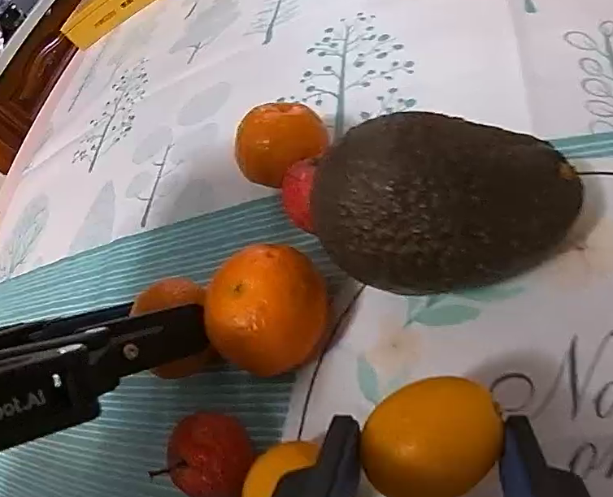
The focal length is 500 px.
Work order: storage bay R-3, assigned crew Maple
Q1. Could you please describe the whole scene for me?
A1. Several pieces of fruit, including a large dark avocado, orange citrus and small red fruits, lie on a tablecloth printed with trees and leaves. A black gripper at the bottom is around a yellow-orange fruit, and another black robotic gripper reaches in from the left beside an orange fruit. A yellow object and some dark wood can be seen in the top left corner.

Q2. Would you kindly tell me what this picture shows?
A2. It shows two black robotic grippers among an avocado, orange citrus and small red fruits on a patterned tablecloth.

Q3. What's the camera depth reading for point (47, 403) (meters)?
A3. The depth of point (47, 403) is 0.110 m.

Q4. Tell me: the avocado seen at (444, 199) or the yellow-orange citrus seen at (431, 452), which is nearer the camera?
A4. Comparing the avocado seen at (444, 199) and the yellow-orange citrus seen at (431, 452), the smaller distance from the camera belongs to the yellow-orange citrus.

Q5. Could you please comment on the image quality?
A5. The picture is well lit but slightly soft, with the main objects still easy to make out.

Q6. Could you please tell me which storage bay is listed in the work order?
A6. The storage bay listed is R-3.

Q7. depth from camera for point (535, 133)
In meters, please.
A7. Measured from the camera, point (535, 133) is 0.177 m away.

